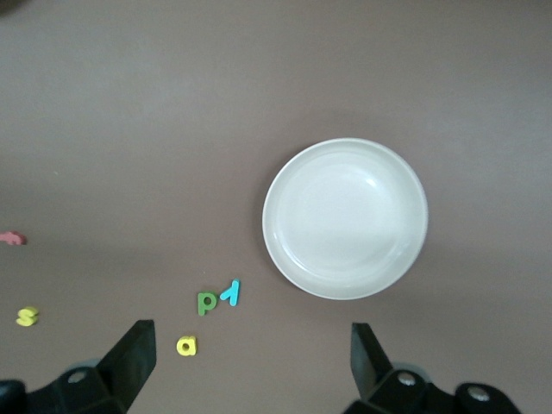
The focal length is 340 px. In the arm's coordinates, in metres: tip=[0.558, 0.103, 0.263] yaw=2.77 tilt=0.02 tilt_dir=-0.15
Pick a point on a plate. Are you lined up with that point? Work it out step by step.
Plate: at (346, 209)
Spot straight below the gripper: (271, 232)
Gap right in the picture: about 0.095 m
Gap up in the picture: about 0.026 m
Picture right, in the arm's axes = (cos(yaw), sin(yaw)) = (cos(2.77), sin(2.77)) = (-0.932, 0.363)
Picture up, in the arm's axes = (-sin(yaw), cos(yaw)) = (-0.363, -0.932)
Move = gap right * picture right + gap up * picture up = 0.095 * (-0.932, 0.363) + 0.026 * (-0.363, -0.932) = (-0.098, 0.010) m
New position = tip + move = (0.558, 0.103) + (-0.098, 0.010) = (0.460, 0.113) m
Length of the move = sqrt((-0.098)^2 + 0.010^2) = 0.099 m
Lined up (within 0.02 m)? 0.099 >= 0.02, so no
